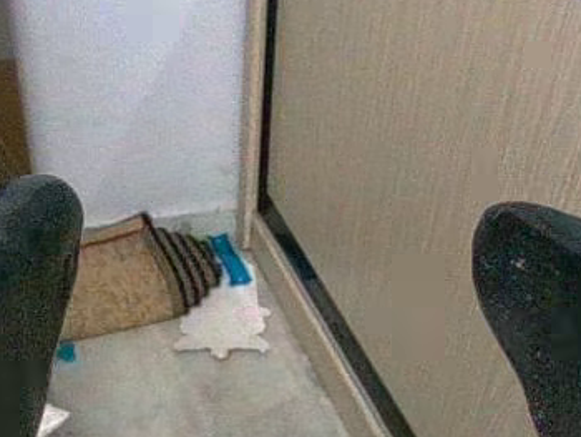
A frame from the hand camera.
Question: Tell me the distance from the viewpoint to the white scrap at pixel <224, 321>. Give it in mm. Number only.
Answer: 1133

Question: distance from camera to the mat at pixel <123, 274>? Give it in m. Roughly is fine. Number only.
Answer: 1.11

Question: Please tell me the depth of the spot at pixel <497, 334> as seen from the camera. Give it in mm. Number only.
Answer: 102

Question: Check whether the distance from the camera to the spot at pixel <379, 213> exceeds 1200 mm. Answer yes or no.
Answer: no

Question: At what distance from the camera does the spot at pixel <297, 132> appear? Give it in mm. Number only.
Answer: 1060

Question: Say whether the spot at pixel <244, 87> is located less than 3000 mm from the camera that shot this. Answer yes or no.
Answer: yes

